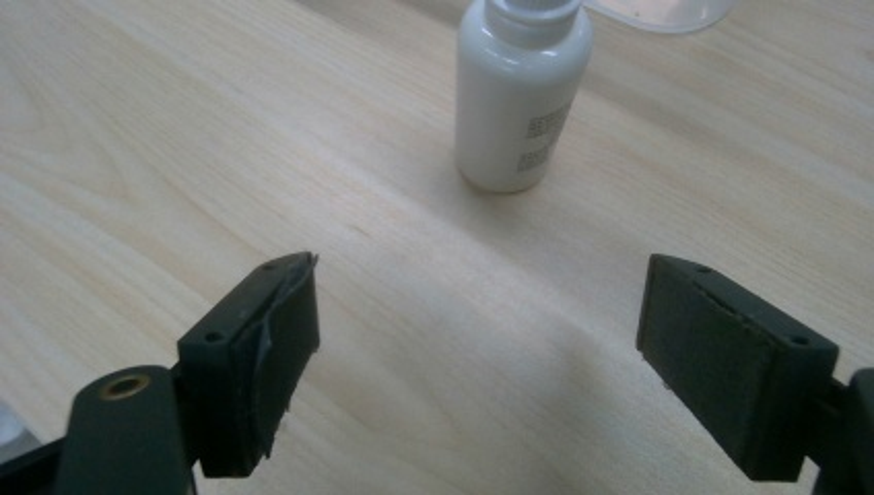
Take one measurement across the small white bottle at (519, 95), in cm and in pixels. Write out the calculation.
Physical size ≈ 2.8 cm
Endpoints: (456, 95), (574, 95)
Apparent size = 574 - 456 = 118 px
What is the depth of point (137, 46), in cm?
16.6
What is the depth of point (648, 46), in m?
0.165
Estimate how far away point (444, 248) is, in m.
0.134
